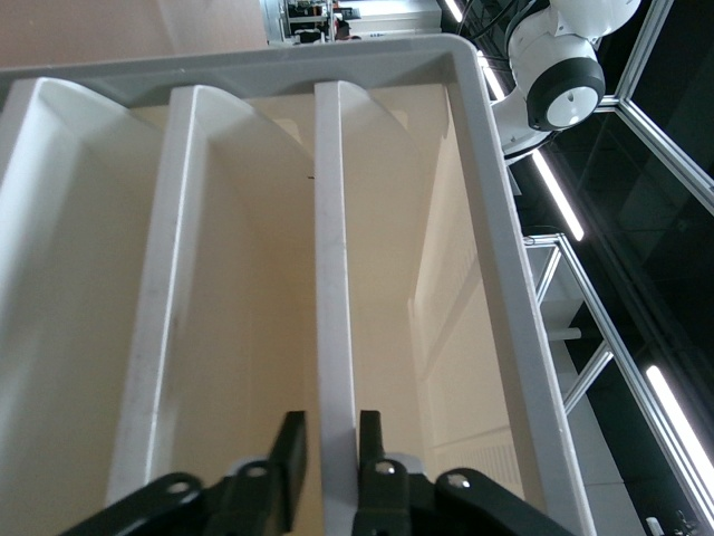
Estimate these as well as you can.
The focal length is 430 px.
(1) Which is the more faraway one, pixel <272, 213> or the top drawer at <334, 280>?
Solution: Pixel <272, 213>, by depth.
